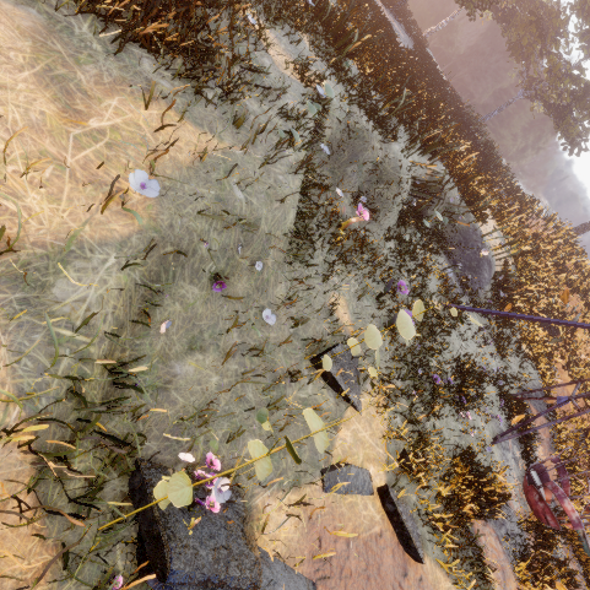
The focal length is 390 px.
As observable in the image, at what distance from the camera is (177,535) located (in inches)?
125

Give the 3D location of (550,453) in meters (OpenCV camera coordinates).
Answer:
(8.52, 5.26, 12.55)

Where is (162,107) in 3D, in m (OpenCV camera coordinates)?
(-1.42, -2.05, 4.34)

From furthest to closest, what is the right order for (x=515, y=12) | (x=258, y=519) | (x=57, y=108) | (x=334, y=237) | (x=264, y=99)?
1. (x=515, y=12)
2. (x=334, y=237)
3. (x=264, y=99)
4. (x=258, y=519)
5. (x=57, y=108)

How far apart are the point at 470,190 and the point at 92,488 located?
1487 cm

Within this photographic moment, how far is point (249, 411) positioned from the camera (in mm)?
4788

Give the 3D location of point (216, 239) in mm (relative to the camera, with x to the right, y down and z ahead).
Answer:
(-839, -613, 4373)

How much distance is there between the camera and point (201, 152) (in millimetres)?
4245

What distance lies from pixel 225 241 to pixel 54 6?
2.70m

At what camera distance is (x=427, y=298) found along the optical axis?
1037cm

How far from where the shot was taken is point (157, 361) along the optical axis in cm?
431

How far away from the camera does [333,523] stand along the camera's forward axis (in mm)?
4952

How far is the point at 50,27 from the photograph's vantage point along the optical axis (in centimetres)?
373

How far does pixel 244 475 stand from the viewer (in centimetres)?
440

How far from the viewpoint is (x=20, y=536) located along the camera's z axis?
263 centimetres

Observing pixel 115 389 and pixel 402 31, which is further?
pixel 402 31

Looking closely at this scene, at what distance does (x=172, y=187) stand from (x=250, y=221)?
108cm

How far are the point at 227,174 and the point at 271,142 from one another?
1476 millimetres

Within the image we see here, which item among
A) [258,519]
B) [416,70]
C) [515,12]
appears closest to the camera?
[258,519]

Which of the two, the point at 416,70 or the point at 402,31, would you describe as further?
the point at 402,31

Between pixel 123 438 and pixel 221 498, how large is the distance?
41.0 inches

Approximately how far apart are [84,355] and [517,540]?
373 inches

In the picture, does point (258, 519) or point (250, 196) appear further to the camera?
point (250, 196)
